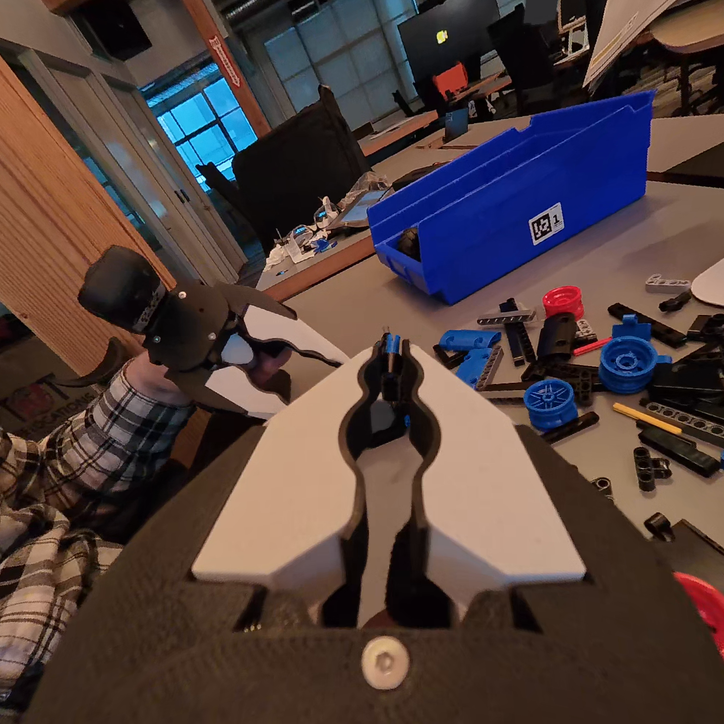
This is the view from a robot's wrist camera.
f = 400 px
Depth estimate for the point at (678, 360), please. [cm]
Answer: 24.0 cm
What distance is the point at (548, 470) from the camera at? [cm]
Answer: 7.8 cm
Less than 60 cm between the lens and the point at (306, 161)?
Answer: no
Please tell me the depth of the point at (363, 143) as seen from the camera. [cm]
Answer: 211.7 cm
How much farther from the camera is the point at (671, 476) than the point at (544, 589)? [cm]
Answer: 13.2 cm
